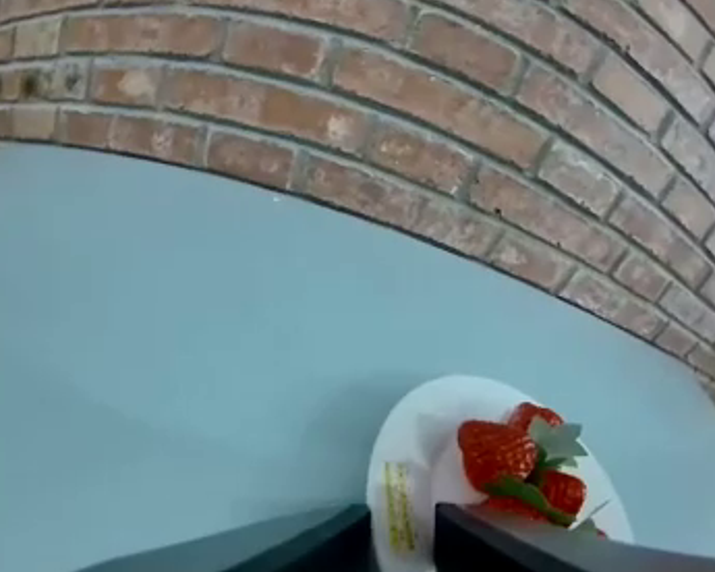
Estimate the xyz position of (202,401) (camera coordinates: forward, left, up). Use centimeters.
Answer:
(13.0, 7.1, -4.9)

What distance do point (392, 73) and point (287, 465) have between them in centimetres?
34.4

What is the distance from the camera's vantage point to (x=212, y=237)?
0.812ft

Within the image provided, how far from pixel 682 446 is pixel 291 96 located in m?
0.543

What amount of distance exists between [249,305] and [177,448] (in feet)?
0.323

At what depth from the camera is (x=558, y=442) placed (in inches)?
4.04

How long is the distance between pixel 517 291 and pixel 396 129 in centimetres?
22.3

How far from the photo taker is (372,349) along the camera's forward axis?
0.189 meters

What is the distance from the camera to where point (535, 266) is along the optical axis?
1.209 feet

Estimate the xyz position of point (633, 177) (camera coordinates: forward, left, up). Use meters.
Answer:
(0.294, -0.321, 0.150)

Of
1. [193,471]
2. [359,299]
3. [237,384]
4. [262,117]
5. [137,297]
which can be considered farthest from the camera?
[262,117]

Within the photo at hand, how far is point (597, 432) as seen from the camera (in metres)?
0.177

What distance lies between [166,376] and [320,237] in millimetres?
190

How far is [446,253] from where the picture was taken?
0.360 metres

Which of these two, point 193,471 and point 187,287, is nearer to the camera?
point 193,471

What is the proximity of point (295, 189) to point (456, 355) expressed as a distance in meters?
0.262

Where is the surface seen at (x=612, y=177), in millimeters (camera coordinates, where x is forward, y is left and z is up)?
(300, -291, 145)

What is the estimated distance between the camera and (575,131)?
0.947 feet

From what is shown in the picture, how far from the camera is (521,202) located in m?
0.336

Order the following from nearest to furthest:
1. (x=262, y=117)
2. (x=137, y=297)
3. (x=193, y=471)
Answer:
(x=193, y=471)
(x=137, y=297)
(x=262, y=117)

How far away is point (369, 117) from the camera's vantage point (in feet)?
1.045

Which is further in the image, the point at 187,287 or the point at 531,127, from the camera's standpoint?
the point at 531,127

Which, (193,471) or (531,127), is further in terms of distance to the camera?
(531,127)
